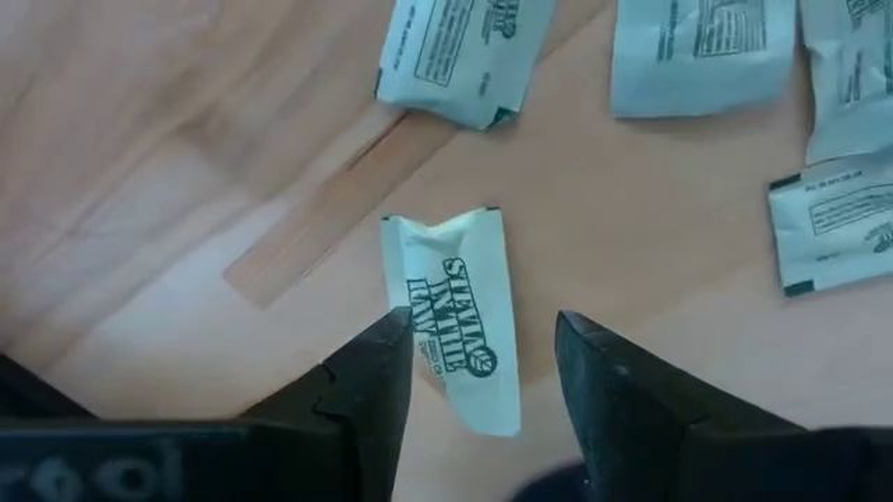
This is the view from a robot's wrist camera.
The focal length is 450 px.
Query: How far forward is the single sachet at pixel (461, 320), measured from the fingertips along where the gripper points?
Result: It's 1.1 centimeters.
